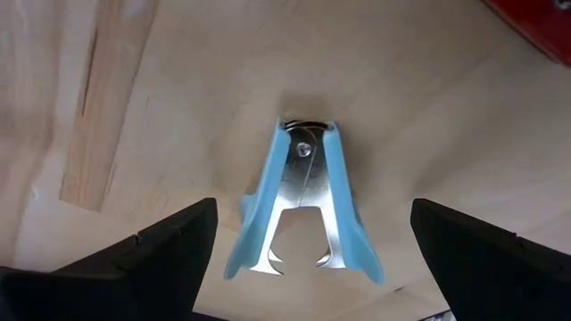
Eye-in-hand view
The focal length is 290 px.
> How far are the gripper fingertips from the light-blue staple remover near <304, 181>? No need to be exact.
Close to 0.03 meters.
